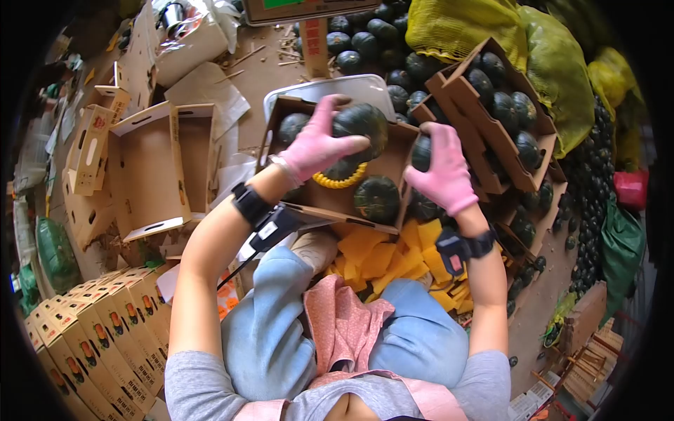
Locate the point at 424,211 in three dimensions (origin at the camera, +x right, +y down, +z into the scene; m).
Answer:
(0.246, -0.005, 0.539)

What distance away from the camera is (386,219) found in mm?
420

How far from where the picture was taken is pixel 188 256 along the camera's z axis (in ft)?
0.754

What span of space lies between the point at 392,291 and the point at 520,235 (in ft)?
1.383

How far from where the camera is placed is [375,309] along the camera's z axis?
0.430 meters

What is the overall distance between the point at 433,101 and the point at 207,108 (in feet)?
1.842

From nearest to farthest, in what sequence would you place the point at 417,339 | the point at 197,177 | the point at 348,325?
the point at 417,339
the point at 348,325
the point at 197,177

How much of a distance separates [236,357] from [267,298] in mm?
112

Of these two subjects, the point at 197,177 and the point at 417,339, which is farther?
the point at 197,177

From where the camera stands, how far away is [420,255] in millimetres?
536

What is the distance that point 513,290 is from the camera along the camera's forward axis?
0.597 metres

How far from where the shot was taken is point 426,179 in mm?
279

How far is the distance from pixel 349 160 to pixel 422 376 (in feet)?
1.116

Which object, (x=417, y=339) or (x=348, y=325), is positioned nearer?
(x=417, y=339)

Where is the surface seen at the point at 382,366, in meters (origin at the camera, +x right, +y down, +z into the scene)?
(0.082, 0.253, 0.282)

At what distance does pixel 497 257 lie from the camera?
257 millimetres

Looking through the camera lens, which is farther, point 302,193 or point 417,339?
point 302,193

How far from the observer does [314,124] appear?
0.275 metres

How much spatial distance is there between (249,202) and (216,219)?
0.049m

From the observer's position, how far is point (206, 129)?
0.460m

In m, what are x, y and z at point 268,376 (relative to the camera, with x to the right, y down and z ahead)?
(-0.070, 0.178, 0.178)

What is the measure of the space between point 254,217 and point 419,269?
0.470m

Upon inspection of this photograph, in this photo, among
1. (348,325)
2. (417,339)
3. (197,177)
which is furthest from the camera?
(197,177)
